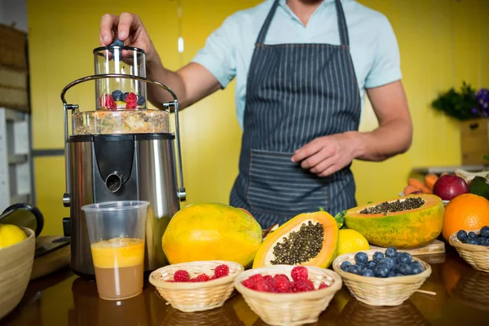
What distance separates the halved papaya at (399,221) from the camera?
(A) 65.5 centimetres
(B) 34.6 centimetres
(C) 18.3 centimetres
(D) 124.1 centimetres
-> D
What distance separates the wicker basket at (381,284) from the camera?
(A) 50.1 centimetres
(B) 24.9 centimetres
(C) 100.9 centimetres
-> C
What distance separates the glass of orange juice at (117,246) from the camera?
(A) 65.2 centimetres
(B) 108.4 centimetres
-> B
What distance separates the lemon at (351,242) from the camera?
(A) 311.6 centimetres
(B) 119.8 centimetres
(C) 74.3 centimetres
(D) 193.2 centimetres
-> B
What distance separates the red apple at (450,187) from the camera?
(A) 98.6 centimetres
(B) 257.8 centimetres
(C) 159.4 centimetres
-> C
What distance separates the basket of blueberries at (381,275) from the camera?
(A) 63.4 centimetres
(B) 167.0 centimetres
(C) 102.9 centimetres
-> C
